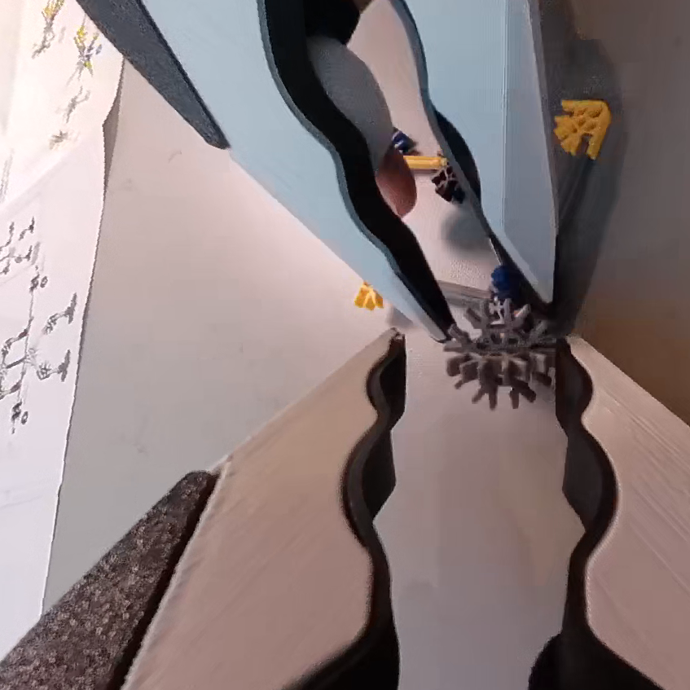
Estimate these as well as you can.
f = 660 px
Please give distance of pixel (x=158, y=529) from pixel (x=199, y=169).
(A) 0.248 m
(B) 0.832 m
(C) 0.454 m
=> (A) 0.248 m
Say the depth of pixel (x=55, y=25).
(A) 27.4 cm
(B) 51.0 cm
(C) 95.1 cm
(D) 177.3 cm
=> (B) 51.0 cm
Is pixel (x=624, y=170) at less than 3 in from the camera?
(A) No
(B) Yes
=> (A) No
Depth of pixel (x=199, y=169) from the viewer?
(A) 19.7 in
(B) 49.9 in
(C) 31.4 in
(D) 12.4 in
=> (D) 12.4 in
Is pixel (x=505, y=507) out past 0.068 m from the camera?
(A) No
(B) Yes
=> (B) Yes
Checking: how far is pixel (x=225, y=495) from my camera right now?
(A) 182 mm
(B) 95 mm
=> (B) 95 mm
